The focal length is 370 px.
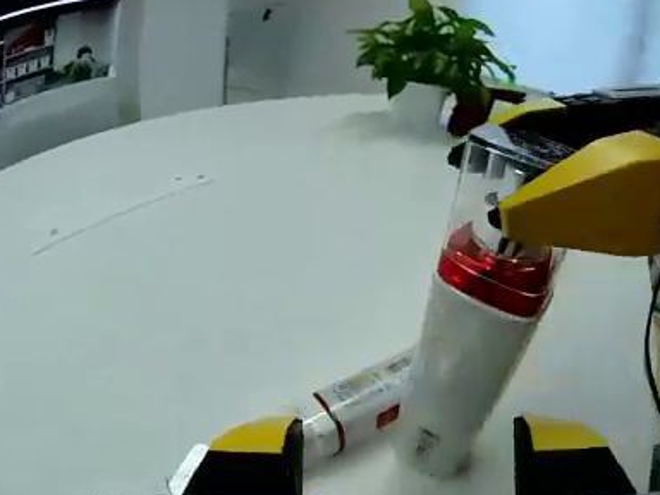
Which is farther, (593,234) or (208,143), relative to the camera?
(208,143)

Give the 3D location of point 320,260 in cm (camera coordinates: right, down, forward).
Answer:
(-0.9, 1.2, 33.6)

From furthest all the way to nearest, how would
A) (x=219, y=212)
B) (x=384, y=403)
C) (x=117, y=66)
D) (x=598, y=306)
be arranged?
(x=117, y=66) > (x=219, y=212) > (x=598, y=306) > (x=384, y=403)

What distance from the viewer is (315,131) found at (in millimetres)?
784

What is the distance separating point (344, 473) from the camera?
161 mm

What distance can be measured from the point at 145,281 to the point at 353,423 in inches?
8.91

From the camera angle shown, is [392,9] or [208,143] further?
[392,9]

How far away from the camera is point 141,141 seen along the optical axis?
2.294 ft

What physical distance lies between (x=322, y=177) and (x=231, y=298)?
0.944 ft

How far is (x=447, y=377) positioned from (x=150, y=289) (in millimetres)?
257

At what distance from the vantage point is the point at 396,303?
0.287 m

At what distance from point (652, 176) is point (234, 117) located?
0.959 meters

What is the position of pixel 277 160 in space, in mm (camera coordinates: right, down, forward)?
(-89, -142, 585)

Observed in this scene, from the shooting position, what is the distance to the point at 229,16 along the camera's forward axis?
2820mm

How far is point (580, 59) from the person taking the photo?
1.411 meters

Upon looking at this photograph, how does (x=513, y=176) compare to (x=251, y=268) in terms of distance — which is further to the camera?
(x=251, y=268)

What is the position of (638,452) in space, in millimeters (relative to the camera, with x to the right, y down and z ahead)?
(197, 137, 145)

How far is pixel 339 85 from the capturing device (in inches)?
96.57

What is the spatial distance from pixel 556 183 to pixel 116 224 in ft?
1.443

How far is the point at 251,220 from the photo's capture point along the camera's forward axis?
1.302 feet

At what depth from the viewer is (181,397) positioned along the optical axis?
0.648 ft

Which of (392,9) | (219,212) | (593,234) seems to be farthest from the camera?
(392,9)

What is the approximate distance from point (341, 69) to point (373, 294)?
2.469m
